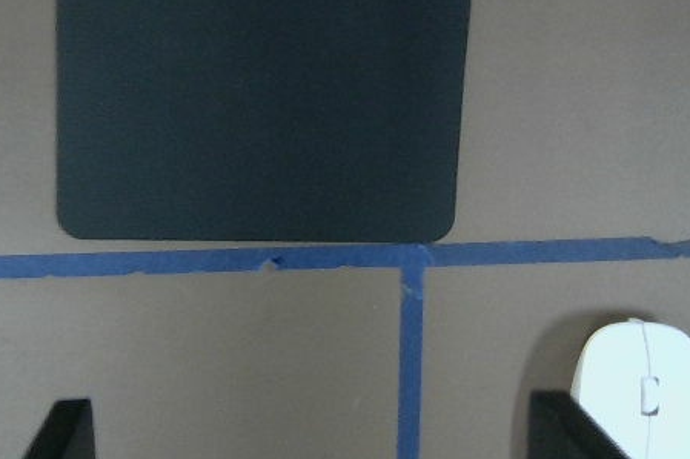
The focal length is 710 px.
Does the mouse seen at <641, 375> lie closer than 30 cm to the tips of the claw?
=> yep
